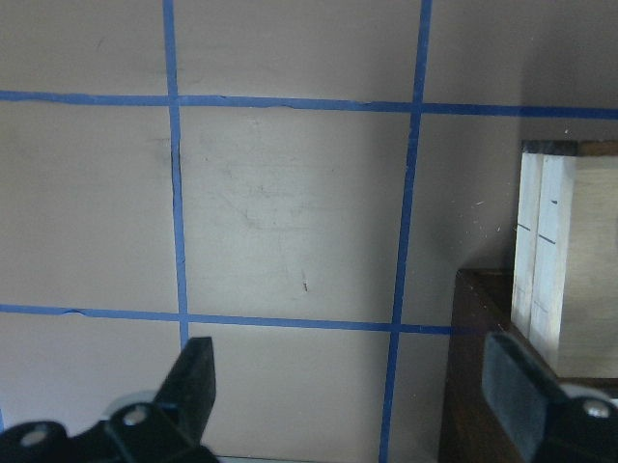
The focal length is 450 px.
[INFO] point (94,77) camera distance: 17.5 inches
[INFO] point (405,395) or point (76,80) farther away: point (405,395)
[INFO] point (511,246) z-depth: 18.7 inches
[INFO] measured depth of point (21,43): 17.3 inches
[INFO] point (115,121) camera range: 18.0 inches
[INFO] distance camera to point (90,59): 17.3 inches
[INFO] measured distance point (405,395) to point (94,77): 18.9 inches
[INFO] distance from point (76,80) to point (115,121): 2.1 inches
